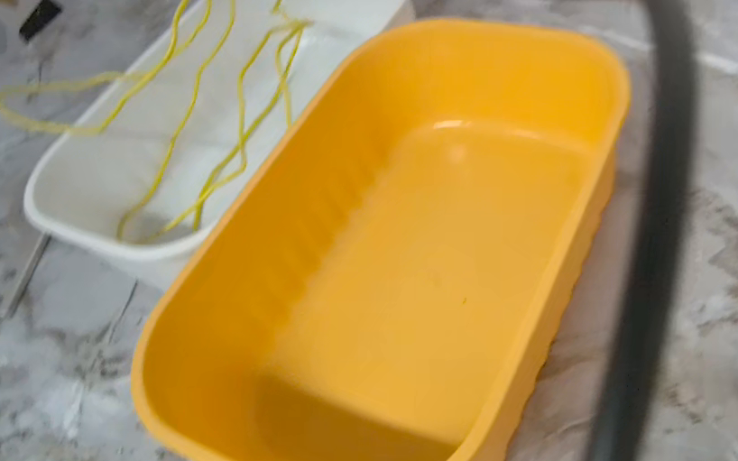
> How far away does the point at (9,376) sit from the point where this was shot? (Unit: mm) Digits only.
415
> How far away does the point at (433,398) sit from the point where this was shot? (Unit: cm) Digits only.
28.5
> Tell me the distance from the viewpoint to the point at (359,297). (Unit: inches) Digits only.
13.2
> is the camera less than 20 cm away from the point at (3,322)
No.
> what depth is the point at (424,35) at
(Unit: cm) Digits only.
35.4
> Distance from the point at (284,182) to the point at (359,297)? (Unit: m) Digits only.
0.067
